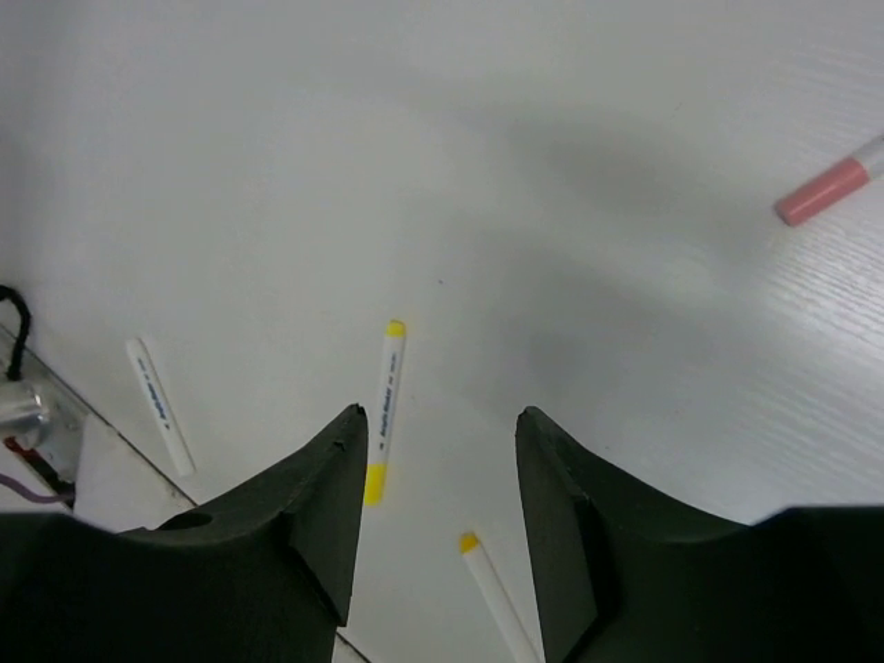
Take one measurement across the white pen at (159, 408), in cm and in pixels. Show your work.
Real size ≈ 12.3 cm
Edges: (132, 340), (187, 475)
Apparent size = √((187 - 132)² + (475 - 340)²) = 146 px
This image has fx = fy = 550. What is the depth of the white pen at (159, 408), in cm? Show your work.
Distance from the camera = focal length × real size / apparent size = 550 × 12.3 / 146 = 46.3 cm
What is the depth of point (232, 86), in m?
0.365
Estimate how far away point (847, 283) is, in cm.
22.3
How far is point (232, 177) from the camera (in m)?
0.377
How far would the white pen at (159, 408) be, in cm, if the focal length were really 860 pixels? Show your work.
Distance from the camera = focal length × real size / apparent size = 860 × 12.3 / 146 = 72.5 cm
